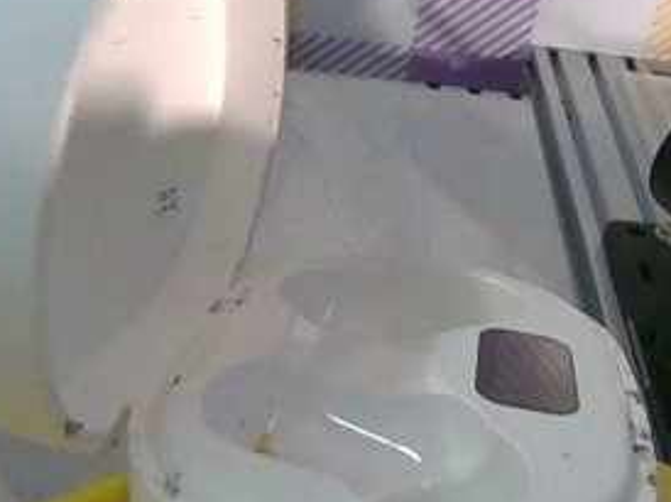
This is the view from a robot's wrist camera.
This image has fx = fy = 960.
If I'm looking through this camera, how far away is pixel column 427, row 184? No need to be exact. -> That's 56 cm.
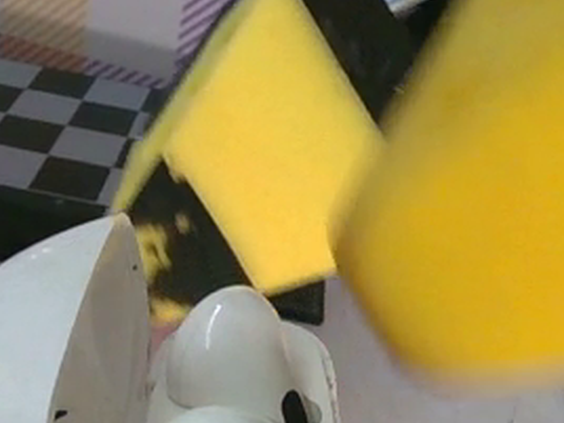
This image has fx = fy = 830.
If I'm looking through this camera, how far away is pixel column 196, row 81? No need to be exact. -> That's 14 cm.
